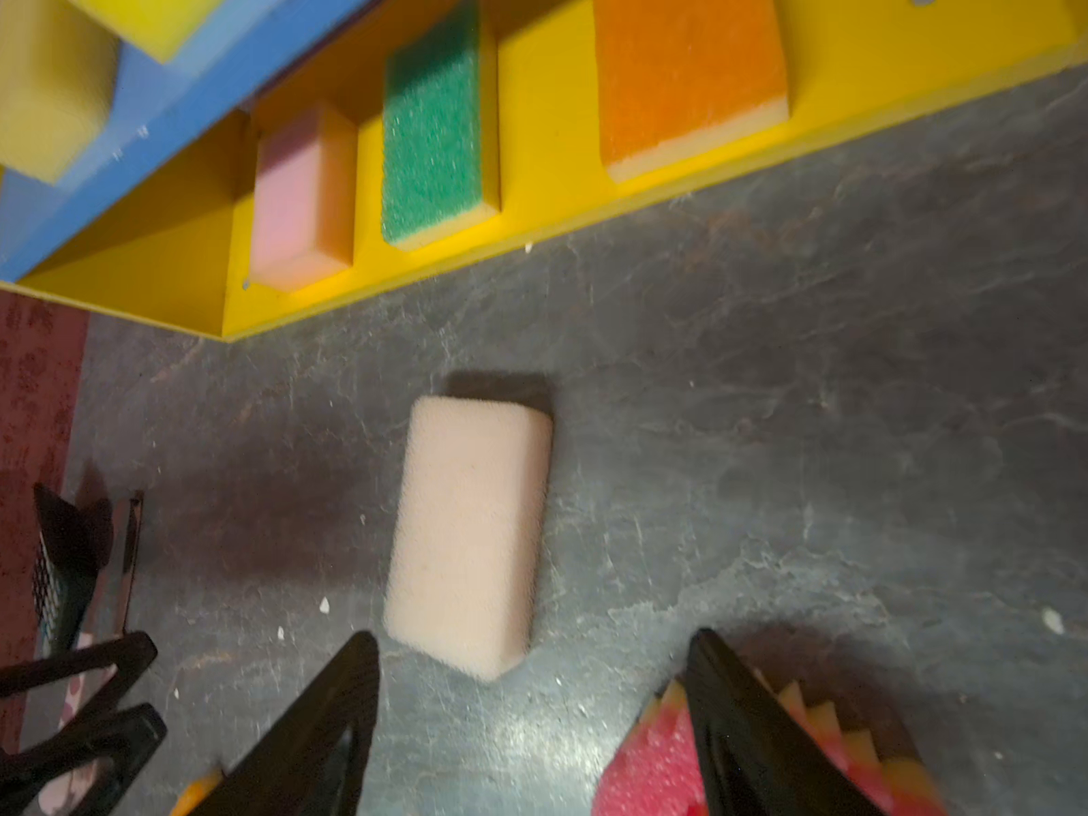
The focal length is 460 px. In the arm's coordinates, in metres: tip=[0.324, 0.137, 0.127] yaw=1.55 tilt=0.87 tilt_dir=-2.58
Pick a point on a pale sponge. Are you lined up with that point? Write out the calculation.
Pale sponge: pixel (458, 609)
Where the gripper would land if lowered vertically: (668, 583)
Error right in the image ≈ -0.085 m
Error up in the image ≈ -0.013 m
Image right, in the arm's axes = (cos(yaw), sin(yaw)) = (cos(1.55), sin(1.55)) = (0.021, 1.000)
Image up, in the arm's axes = (-sin(yaw), cos(yaw)) = (-1.000, 0.021)
Move = error right × image right + error up × image up = -0.085 × (0.021, 1.000) + (-0.013) × (-1.000, 0.021) = (0.011, -0.085) m
Goal = tip + move = (0.324, 0.137) + (0.011, -0.085) = (0.335, 0.052) m
Distance to move = √(0.011² + (-0.085)²) = 0.086 m
Lined up (within 0.02 m)? 0.086 ≥ 0.02, so no
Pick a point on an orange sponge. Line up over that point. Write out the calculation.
Orange sponge: pixel (690, 61)
Where the gripper would land if lowered vertically: (668, 583)
Error right in the image ≈ 0.033 m
Error up in the image ≈ 0.188 m
Image right, in the arm's axes = (cos(yaw), sin(yaw)) = (cos(1.55), sin(1.55)) = (0.021, 1.000)
Image up, in the arm's axes = (-sin(yaw), cos(yaw)) = (-1.000, 0.021)
Move = error right × image right + error up × image up = 0.033 × (0.021, 1.000) + 0.188 × (-1.000, 0.021) = (-0.187, 0.037) m
Goal = tip + move = (0.324, 0.137) + (-0.187, 0.037) = (0.137, 0.174) m
Distance to move = √((-0.187)² + 0.037²) = 0.191 m
Lined up before moving (within 0.02 m)? 0.191 ≥ 0.02, so no
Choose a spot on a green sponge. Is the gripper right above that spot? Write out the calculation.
Green sponge: pixel (440, 100)
Where the gripper would land if lowered vertically: (668, 583)
Error right in the image ≈ -0.092 m
Error up in the image ≈ 0.228 m
Image right, in the arm's axes = (cos(yaw), sin(yaw)) = (cos(1.55), sin(1.55)) = (0.021, 1.000)
Image up, in the arm's axes = (-sin(yaw), cos(yaw)) = (-1.000, 0.021)
Move = error right × image right + error up × image up = -0.092 × (0.021, 1.000) + 0.228 × (-1.000, 0.021) = (-0.230, -0.087) m
Goal = tip + move = (0.324, 0.137) + (-0.230, -0.087) = (0.094, 0.050) m
Distance to move = √((-0.230)² + (-0.087)²) = 0.246 m
Lined up (within 0.02 m)? 0.246 ≥ 0.02, so no
